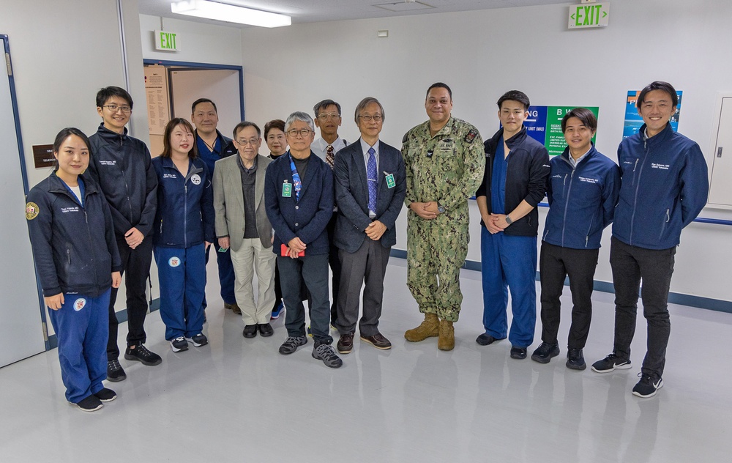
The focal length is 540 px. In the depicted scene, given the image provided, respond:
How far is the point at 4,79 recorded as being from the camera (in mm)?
3301

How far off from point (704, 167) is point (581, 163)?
2.07ft

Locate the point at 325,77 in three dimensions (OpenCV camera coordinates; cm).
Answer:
(-46, -175, 612)

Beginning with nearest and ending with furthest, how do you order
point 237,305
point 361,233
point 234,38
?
1. point 361,233
2. point 237,305
3. point 234,38

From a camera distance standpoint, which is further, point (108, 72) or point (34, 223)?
point (108, 72)

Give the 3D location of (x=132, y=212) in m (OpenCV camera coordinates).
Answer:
(-1.41, -0.11, 3.26)

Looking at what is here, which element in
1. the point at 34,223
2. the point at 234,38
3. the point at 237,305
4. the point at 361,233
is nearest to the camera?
the point at 34,223

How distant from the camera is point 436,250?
3666mm

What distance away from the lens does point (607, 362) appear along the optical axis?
3.45 metres

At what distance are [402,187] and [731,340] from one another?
2.71 metres

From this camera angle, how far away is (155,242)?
358 centimetres

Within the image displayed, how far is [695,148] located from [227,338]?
128 inches

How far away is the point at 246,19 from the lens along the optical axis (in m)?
5.21

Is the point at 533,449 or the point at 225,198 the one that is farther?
the point at 225,198

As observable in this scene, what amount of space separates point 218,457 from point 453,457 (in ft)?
3.73

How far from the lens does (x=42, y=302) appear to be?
12.0 feet

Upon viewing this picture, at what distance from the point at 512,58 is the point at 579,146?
213 cm

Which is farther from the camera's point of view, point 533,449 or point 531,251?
point 531,251

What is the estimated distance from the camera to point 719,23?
13.5ft

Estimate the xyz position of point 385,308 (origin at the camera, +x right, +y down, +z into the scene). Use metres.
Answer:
(0.17, 0.66, 4.59)

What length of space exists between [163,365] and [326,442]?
141cm

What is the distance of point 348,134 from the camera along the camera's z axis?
20.1ft

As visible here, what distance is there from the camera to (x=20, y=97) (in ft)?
11.2
